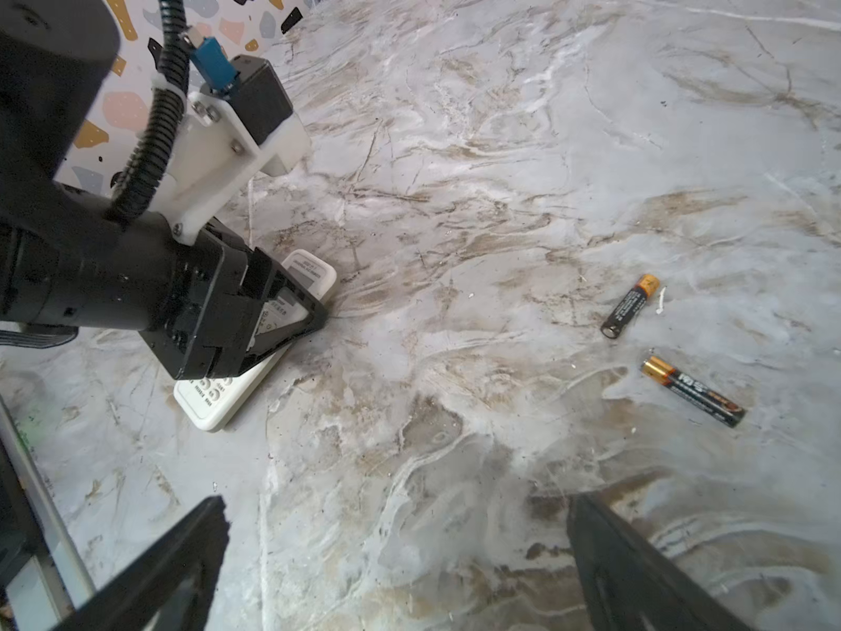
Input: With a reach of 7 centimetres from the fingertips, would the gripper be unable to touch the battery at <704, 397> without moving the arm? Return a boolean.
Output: true
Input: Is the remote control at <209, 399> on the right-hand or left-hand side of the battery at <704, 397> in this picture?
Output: left
